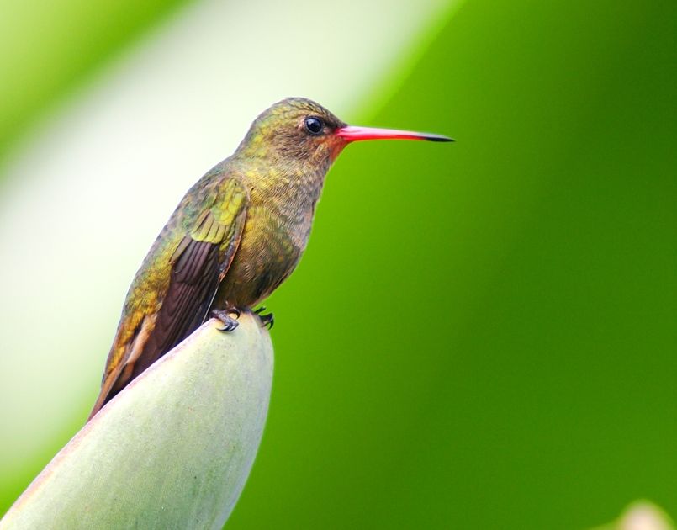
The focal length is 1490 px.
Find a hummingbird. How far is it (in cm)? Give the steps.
Pixel: (234, 234)
Endpoints: (90, 418), (337, 118)
Span in the image = √((337 − 90)² + (418 − 118)²) = 389 px
Physical span ≈ 7.1 cm
Distance from the camera = focal length × physical span ÷ span in the image = 1490 × 7.1 ÷ 389 = 27.2 cm
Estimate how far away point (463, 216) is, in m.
0.23
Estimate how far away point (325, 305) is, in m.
0.24
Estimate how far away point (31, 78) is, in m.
0.23
